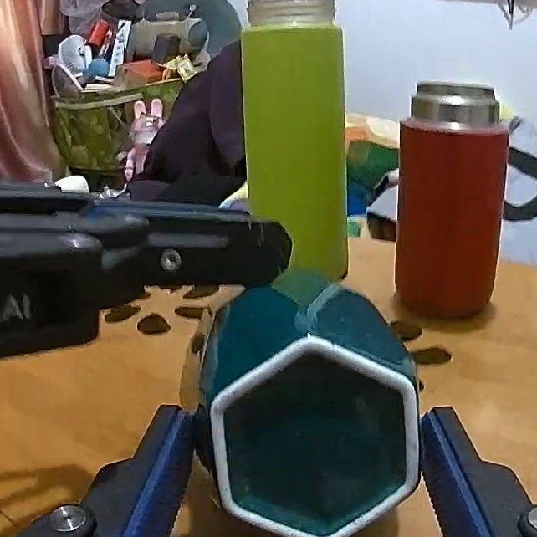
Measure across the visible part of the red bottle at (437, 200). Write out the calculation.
Real span ~ 5.8 cm
Edge pixels: (399, 198), (503, 204)
Span in the image = sqrt((503 - 399)**2 + (204 - 198)**2) = 104 px
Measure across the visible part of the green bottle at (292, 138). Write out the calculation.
Real span ~ 6.1 cm
Edge pixels: (245, 139), (344, 137)
Span in the image = sqrt((344 - 245)**2 + (139 - 137)**2) = 99 px
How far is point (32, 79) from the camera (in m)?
1.698
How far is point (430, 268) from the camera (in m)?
0.283
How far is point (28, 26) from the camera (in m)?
1.655
